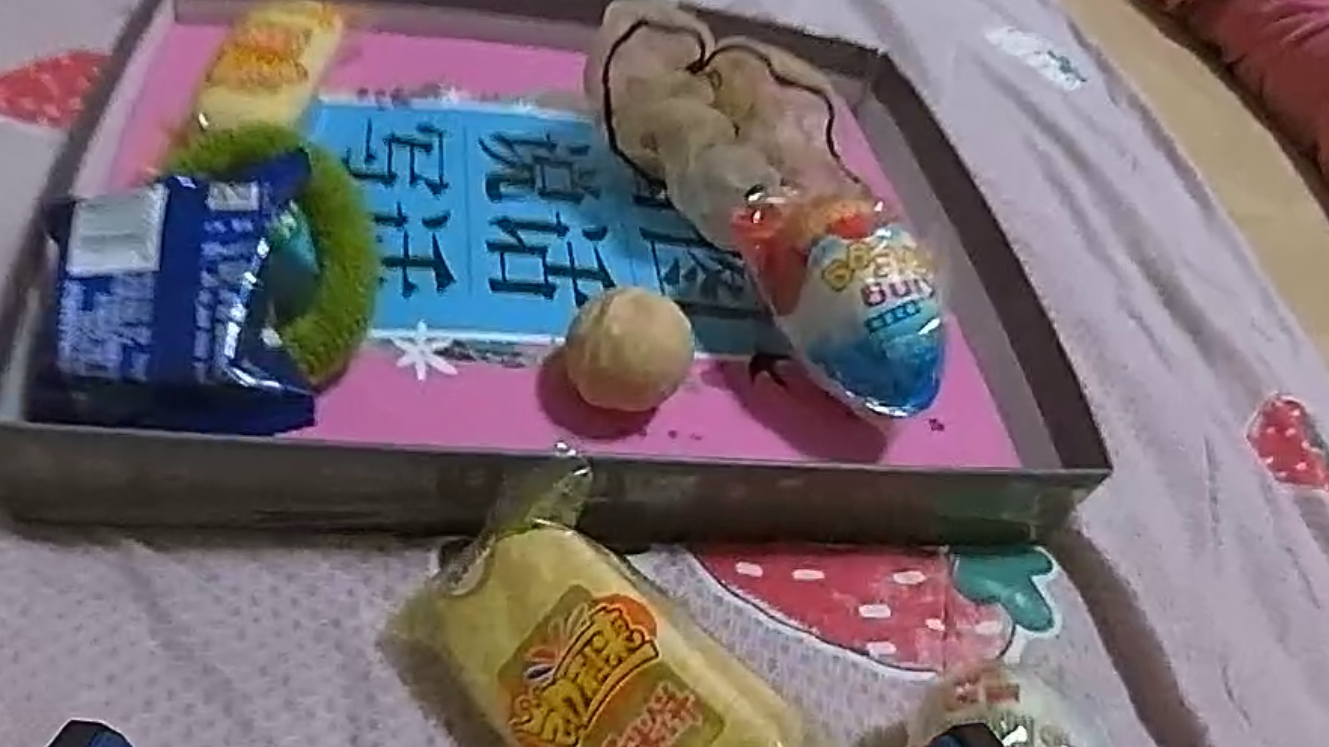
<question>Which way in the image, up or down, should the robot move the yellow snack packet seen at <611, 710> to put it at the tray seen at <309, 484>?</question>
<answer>Up.</answer>
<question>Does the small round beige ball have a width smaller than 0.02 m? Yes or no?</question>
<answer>No.</answer>
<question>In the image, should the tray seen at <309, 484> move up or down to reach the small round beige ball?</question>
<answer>Up.</answer>
